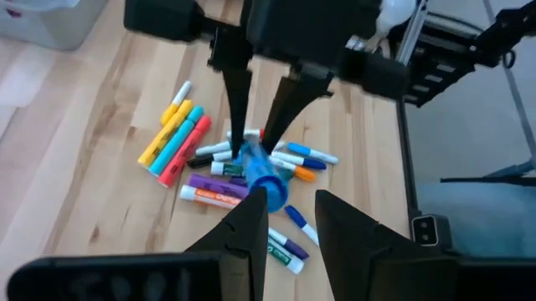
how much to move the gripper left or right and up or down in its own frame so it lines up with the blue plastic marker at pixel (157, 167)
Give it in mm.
Left by 162 millimeters / down by 86 millimeters
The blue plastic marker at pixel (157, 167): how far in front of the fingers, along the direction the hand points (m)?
Approximately 0.235 meters
